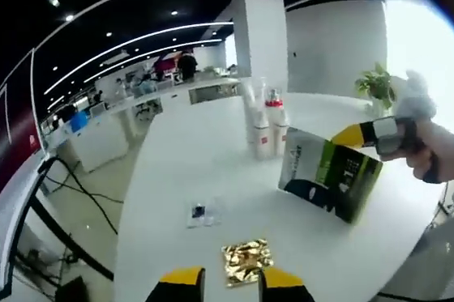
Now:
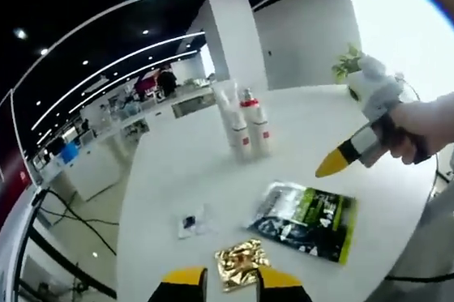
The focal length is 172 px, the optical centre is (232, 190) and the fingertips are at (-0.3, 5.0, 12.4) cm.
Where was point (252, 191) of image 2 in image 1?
[264, 190]
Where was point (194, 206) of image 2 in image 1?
[204, 196]
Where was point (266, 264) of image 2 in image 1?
[270, 264]
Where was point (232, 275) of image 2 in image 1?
[236, 271]
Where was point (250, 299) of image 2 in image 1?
[252, 298]
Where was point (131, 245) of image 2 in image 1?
[135, 228]
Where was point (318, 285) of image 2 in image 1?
[316, 288]
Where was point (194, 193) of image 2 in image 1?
[204, 182]
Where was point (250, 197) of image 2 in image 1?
[261, 196]
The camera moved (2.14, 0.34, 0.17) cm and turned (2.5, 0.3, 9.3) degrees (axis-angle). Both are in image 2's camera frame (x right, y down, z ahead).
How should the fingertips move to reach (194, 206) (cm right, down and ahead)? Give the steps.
In image 1: (204, 196)
Lens distortion: too large to triangulate
Depth ≈ 30.9 cm
Right of the camera ≈ -7.1 cm
Down from the camera ≈ 3.0 cm
Offset = (right, down, depth) - fingertips = (-7.1, 3.0, 30.9) - (-0.3, 5.0, 12.4) = (-6.8, -2.0, 18.5) cm
Between the fingers? no
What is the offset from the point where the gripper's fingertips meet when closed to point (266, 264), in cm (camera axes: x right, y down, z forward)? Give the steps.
In image 1: (270, 264)
Lens distortion: too large to triangulate
Depth ≈ 19.8 cm
Right of the camera ≈ 4.2 cm
Down from the camera ≈ 9.2 cm
Offset = (right, down, depth) - fingertips = (4.2, 9.2, 19.8) - (-0.3, 5.0, 12.4) = (4.5, 4.2, 7.4) cm
Between the fingers? no
